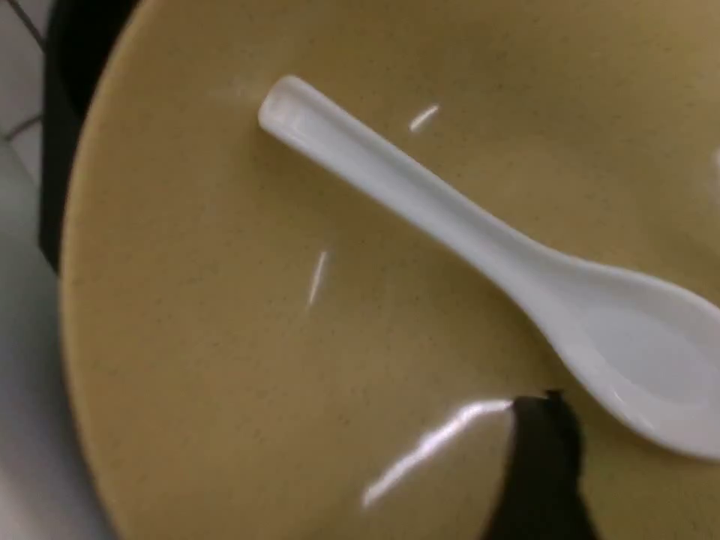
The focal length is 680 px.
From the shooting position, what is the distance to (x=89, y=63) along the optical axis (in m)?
0.209

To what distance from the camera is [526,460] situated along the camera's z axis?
0.297 feet

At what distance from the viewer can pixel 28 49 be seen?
227 millimetres

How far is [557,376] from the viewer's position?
19.7 cm

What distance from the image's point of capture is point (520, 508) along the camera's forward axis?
0.081 meters

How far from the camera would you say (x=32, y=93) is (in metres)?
0.228

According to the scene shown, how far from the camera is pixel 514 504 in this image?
0.271 ft
